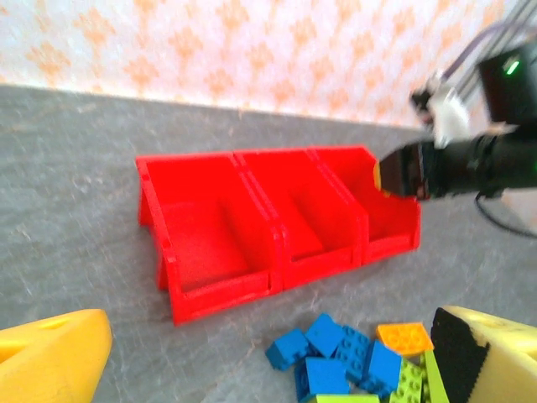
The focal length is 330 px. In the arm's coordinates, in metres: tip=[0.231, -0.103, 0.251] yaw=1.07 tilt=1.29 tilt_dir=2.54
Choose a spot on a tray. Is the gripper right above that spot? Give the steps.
Tray: at (317, 220)
Spot straight below the gripper: below the picture
Offset right in the picture ~ 0.140 m
Offset up in the picture ~ 0.275 m
Picture right, in the arm's axes = (cos(yaw), sin(yaw)) = (cos(1.07), sin(1.07)) = (0.480, 0.877)
Picture up, in the arm's axes = (-sin(yaw), cos(yaw)) = (-0.877, 0.480)
Move = offset right * picture right + offset up * picture up = 0.140 * (0.480, 0.877) + 0.275 * (-0.877, 0.480) = (-0.174, 0.255) m
Goal = tip + move = (0.231, -0.103) + (-0.174, 0.255) = (0.057, 0.152) m
Length of the move = sqrt((-0.174)**2 + 0.255**2) = 0.309 m
Lined up (within 0.02 m)? 0.309 >= 0.02, so no
